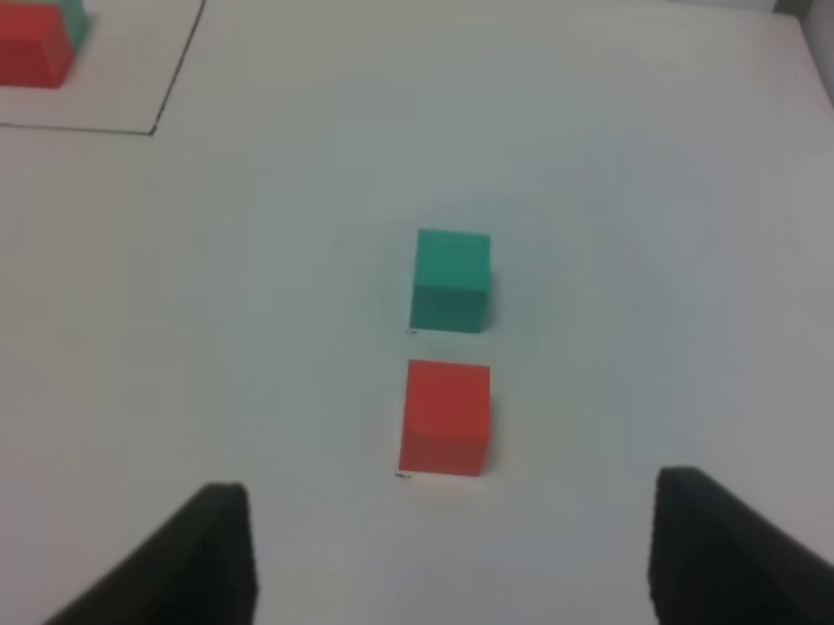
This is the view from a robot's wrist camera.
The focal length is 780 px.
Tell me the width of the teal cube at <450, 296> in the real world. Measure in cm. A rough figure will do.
4cm
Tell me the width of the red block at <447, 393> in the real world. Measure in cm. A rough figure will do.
4cm
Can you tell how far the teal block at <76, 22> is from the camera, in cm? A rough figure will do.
57cm
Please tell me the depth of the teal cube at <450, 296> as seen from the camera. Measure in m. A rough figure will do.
0.42m
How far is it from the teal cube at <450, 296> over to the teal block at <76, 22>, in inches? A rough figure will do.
14in
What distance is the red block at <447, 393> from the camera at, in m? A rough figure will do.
0.37m
